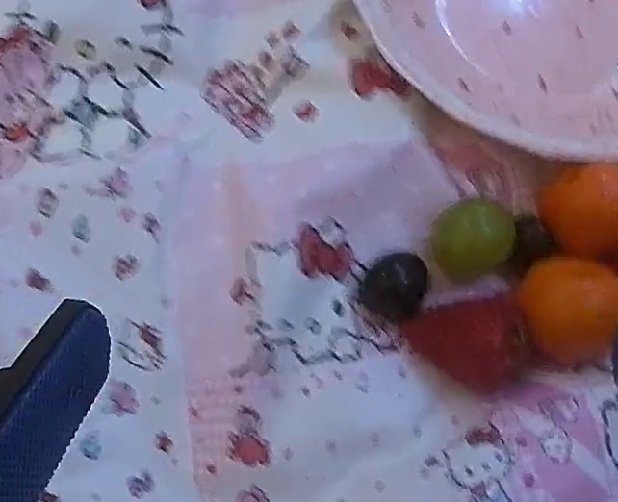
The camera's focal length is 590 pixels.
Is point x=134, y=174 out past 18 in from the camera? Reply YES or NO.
NO
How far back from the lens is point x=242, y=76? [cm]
Estimated at 26.3 cm.
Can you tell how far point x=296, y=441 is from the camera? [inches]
About 8.1 in.
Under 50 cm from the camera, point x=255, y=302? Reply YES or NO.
YES
